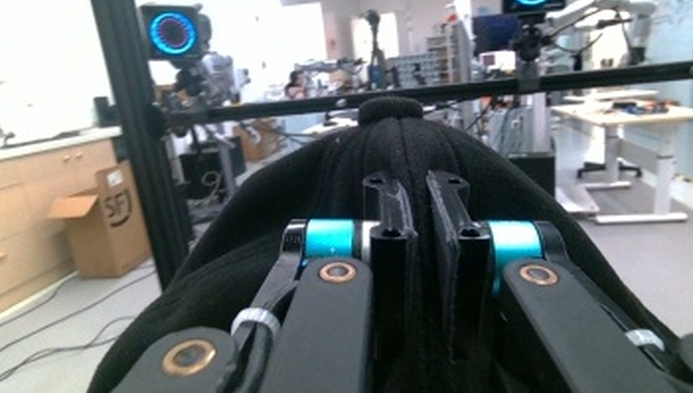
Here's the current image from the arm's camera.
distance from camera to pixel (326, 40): 463 cm
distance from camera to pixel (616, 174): 328 cm
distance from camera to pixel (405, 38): 459 cm
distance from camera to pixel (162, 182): 123 cm
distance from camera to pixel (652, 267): 205 cm
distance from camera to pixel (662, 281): 192 cm
